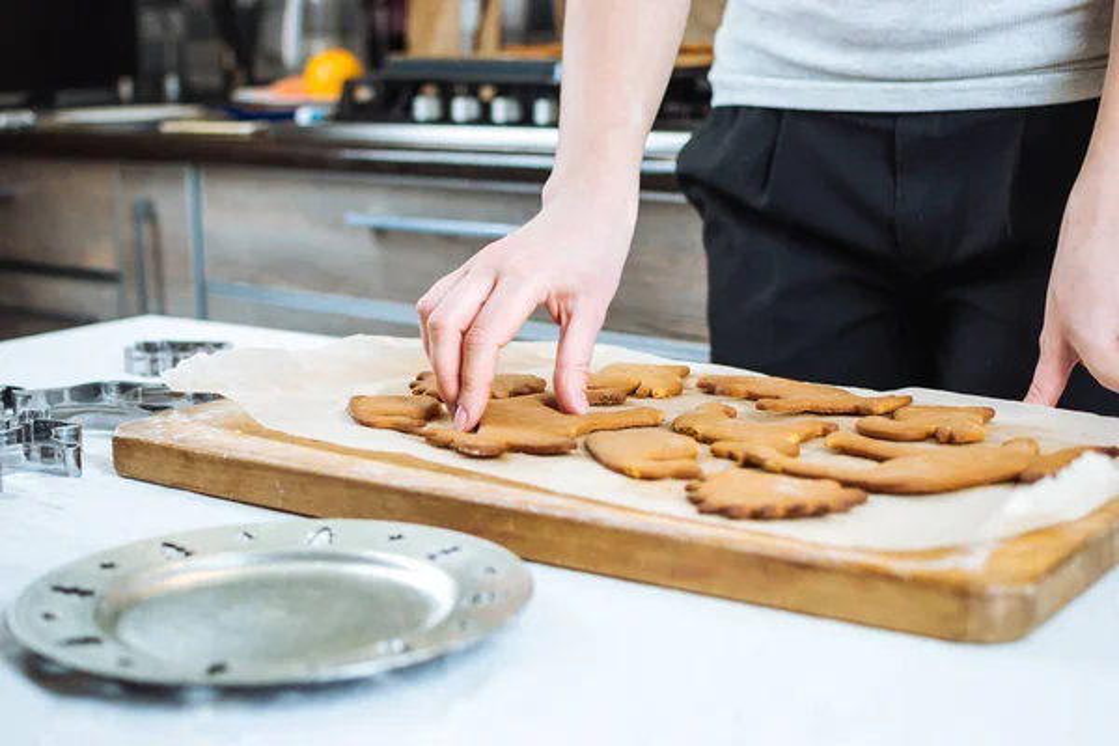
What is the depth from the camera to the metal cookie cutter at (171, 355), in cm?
117.5
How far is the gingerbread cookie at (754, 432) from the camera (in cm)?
86.4
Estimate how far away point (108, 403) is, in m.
1.015
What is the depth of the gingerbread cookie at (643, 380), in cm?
103.0
